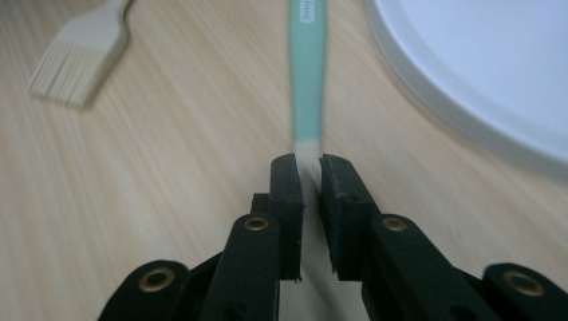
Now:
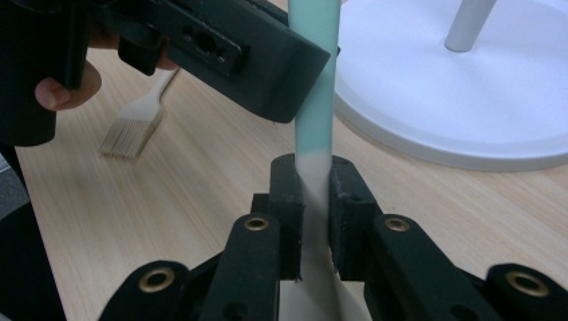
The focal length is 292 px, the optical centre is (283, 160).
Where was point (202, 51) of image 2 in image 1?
moved
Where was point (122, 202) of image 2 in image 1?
[62, 175]
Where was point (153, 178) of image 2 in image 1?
[108, 142]
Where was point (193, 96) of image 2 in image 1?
[173, 17]
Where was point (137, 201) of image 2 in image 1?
[84, 175]
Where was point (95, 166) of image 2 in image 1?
[25, 112]
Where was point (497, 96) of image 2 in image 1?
out of view
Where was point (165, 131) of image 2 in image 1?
[129, 69]
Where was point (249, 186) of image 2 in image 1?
[247, 172]
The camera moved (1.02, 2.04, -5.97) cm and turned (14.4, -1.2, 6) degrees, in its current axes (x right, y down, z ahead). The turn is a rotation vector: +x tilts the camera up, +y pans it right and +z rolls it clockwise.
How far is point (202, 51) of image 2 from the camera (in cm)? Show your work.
Match in image 1: it moved, so can't triangulate
Depth ~ 6.2 cm
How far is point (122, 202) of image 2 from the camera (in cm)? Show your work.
Match in image 1: (62, 175)
Lens distortion: small
With the camera's turn undone = (62, 175) rotated by (-14.4, 1.2, -6) degrees = (66, 274)
Shift in y = 274 - 202 = 72 px
Pixels from centre = 274 - 160 = 114 px
Depth = (focal length * move down - pixels from centre * move ahead) / shift = (292 * 2.04 - 114 * (-5.97)) / 72 = (595.68 - (-680.58)) / 72 = 1276.26 / 72 = 17.7 cm
